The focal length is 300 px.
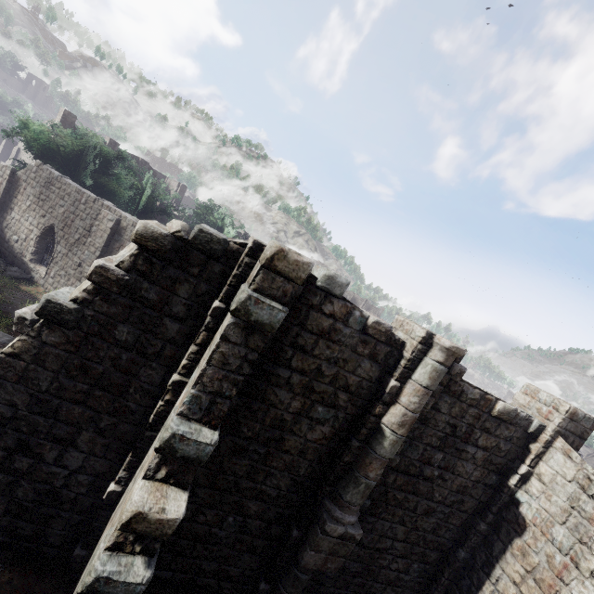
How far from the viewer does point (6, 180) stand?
19.5m

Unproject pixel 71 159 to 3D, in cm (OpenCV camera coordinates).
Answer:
(-2000, -1220, 2628)

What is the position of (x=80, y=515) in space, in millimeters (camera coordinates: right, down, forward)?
(-4609, 4648, 6316)

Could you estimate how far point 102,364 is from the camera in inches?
226

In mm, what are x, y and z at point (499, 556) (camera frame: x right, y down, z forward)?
(5332, 6820, 7809)

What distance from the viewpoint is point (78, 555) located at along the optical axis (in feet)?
20.2

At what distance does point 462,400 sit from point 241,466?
18.6 ft

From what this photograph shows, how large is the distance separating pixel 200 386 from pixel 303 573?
5798mm

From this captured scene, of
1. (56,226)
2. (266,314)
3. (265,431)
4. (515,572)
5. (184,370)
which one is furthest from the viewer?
(56,226)

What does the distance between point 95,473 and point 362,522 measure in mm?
6547

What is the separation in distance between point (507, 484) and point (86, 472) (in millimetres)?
10481

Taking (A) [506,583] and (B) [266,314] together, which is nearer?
(B) [266,314]

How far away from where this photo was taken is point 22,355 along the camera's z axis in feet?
17.8

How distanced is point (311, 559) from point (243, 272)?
21.7ft

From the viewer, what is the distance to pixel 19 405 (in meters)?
5.61

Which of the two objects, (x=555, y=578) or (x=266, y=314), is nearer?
(x=266, y=314)

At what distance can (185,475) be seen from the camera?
191 inches

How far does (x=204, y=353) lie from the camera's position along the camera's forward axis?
19.0 feet

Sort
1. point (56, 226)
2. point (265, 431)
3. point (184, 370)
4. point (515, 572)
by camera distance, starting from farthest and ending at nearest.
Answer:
point (56, 226) → point (515, 572) → point (265, 431) → point (184, 370)

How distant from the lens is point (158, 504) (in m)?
4.40

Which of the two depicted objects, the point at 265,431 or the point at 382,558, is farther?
the point at 382,558

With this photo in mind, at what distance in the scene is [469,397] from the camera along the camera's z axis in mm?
7582

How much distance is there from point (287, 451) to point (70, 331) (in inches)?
204
